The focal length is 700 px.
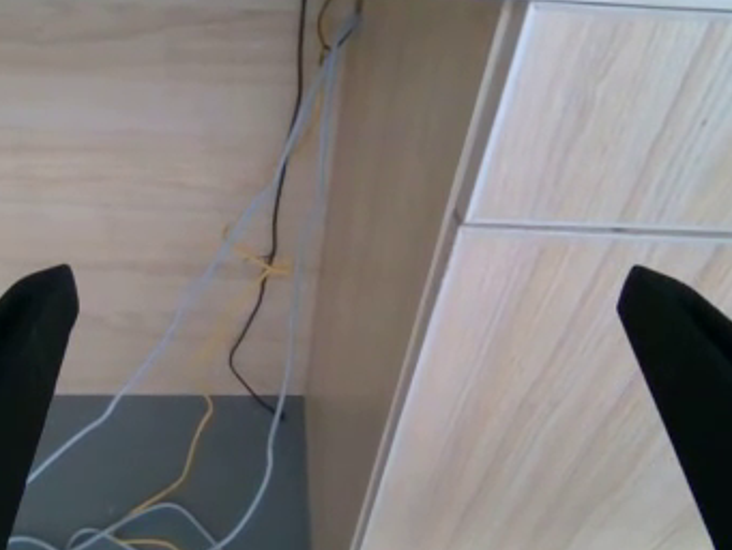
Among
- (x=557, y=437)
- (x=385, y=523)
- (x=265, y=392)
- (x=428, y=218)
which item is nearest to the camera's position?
(x=428, y=218)

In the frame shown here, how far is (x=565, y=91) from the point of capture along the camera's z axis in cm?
35.3

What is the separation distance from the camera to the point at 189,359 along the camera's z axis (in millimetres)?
1175

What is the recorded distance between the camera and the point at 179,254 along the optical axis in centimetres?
102.5

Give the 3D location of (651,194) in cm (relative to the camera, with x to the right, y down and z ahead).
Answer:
(14.9, -4.1, 40.1)

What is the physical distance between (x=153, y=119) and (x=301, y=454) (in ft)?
1.918

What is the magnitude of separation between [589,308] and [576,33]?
184 millimetres

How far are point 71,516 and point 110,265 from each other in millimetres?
395

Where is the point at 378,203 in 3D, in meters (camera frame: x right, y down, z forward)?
(0.009, -0.058, 0.609)

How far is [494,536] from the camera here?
66.9 cm

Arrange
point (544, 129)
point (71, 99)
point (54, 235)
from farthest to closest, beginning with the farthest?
1. point (54, 235)
2. point (71, 99)
3. point (544, 129)

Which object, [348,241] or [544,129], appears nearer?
[544,129]

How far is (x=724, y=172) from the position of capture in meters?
0.397

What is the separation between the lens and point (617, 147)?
0.378 meters

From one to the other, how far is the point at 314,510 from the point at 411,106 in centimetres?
71.4

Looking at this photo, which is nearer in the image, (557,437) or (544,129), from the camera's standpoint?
(544,129)

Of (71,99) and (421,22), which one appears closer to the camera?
(421,22)

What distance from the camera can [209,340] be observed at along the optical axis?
1.150 metres

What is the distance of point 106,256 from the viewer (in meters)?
1.017

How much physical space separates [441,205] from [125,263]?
2.361ft

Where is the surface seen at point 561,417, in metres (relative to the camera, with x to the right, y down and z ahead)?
(0.142, 0.106, 0.542)

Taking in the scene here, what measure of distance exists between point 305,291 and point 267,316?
0.088m

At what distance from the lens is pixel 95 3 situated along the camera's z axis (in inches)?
30.97
